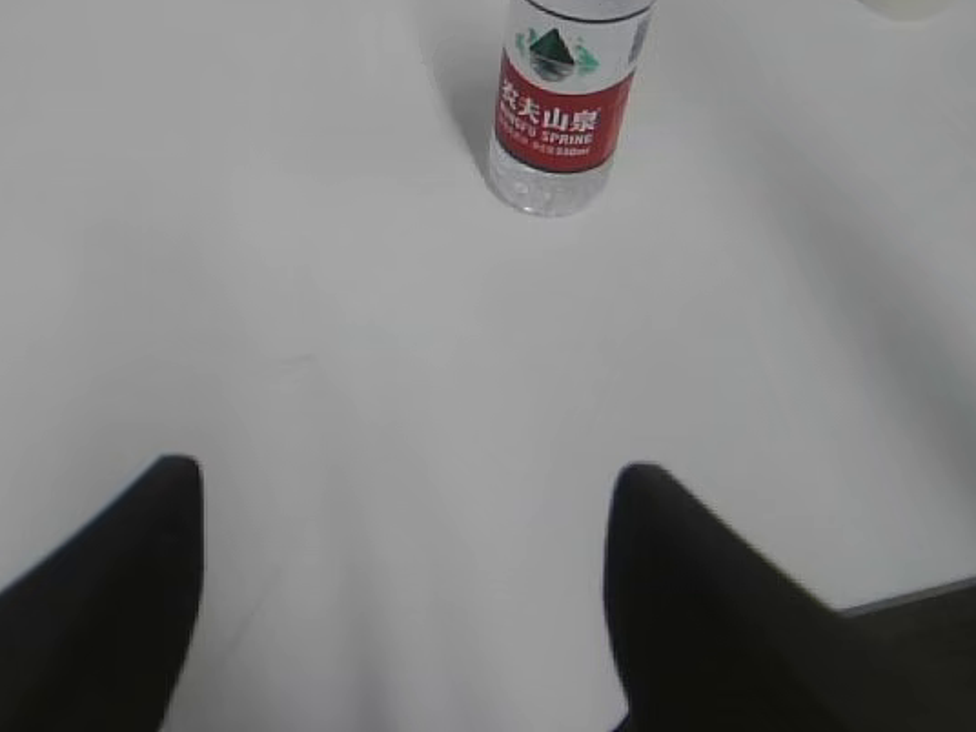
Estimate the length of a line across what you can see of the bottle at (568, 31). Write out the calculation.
Real span ≈ 5.6 cm
Edge pixels: (508, 23), (643, 42)
Span in pixels = √((643 - 508)² + (42 - 23)²) = 136 px
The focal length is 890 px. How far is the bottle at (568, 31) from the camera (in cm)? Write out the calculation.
Depth = focal length · real span / span in pixels = 890 · 5.6 / 136 = 36.6 cm
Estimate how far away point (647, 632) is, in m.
0.104
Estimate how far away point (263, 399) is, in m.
0.384
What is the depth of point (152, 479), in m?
0.109
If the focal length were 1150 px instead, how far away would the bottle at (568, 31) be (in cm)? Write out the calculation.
Depth = focal length · real span / span in pixels = 1150 · 5.6 / 136 = 47.4 cm
